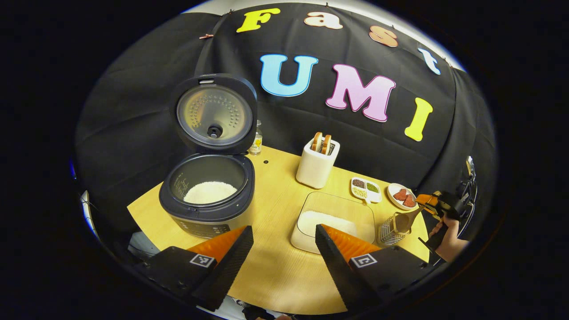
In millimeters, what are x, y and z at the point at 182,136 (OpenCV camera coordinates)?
(-288, -84, 322)

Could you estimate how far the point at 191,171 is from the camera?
13.82 inches

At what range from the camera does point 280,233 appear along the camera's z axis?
0.352 meters

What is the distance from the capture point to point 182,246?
0.234 metres

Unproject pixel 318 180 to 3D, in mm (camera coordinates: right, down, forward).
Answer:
(129, 76, 523)

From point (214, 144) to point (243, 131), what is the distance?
10.2 centimetres

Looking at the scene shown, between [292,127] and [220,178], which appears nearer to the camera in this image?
[220,178]

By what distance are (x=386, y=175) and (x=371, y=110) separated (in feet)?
1.511

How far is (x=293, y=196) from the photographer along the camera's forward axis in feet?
1.634

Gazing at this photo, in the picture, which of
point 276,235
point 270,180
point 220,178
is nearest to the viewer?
point 276,235

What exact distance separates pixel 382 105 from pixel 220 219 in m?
0.854

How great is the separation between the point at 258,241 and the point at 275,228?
0.067 metres

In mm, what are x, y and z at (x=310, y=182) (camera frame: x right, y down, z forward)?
(103, 89, 538)

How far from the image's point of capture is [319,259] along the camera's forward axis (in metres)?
0.278

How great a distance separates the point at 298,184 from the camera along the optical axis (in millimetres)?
558

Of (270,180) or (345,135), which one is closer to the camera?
(270,180)

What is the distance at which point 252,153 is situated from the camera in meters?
0.708

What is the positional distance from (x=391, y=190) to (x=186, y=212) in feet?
2.625

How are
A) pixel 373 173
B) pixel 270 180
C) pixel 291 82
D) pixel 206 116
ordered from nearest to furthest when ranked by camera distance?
1. pixel 206 116
2. pixel 270 180
3. pixel 291 82
4. pixel 373 173

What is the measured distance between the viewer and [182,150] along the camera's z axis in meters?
0.836

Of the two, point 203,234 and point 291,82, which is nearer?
point 203,234

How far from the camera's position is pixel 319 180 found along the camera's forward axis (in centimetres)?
52.2

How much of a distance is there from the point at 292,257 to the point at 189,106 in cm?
50.1
